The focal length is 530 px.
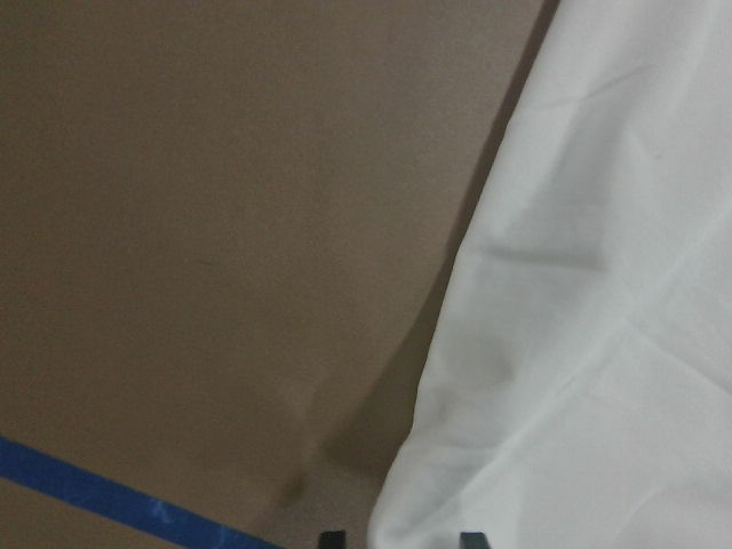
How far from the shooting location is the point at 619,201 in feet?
0.611

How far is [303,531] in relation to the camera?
173 millimetres

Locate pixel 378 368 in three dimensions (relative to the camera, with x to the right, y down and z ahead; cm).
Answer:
(0.4, 3.1, 18.0)

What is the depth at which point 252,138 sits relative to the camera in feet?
0.538

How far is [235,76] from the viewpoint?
0.162 m

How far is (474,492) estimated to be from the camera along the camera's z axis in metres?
0.176

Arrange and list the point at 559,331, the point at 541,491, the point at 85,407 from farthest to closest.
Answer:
the point at 541,491, the point at 559,331, the point at 85,407

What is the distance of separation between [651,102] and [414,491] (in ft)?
0.547

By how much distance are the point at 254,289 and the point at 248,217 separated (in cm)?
2.2

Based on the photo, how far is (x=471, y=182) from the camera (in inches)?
7.50

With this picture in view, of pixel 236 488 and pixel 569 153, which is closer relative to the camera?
pixel 236 488

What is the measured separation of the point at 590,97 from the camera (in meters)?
0.196

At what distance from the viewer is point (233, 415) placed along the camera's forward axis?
0.164 meters

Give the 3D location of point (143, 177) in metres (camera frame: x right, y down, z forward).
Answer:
(-0.065, -0.029, 0.154)

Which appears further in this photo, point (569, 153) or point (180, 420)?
point (569, 153)

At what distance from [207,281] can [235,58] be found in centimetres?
6.8

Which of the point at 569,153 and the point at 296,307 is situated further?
the point at 569,153

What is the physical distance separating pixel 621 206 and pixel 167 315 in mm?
155

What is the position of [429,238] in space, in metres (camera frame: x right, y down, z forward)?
(0.022, -0.014, 0.185)

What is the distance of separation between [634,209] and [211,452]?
0.163 metres

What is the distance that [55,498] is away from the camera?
0.148 meters

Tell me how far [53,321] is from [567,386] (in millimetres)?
168

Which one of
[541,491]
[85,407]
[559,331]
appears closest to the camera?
[85,407]
